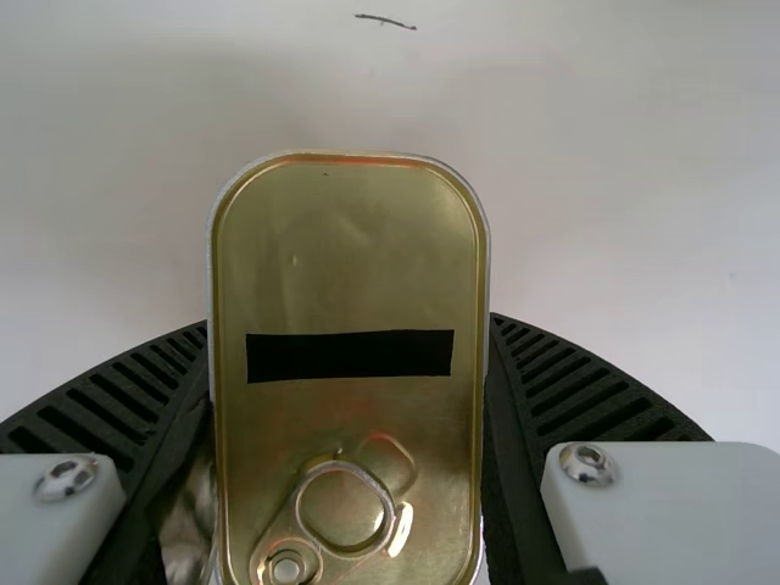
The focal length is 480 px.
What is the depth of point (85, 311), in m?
0.17
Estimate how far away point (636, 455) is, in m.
0.07
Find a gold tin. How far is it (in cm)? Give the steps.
Position in the image: (347, 269)
Edges: (211, 368), (486, 368)
Apparent span = 486 - 211 = 275 px
True span ~ 5.7 cm
Distance from the camera = focal length * true span / apparent span = 480 * 5.7 / 275 = 9.9 cm
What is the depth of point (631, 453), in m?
0.07
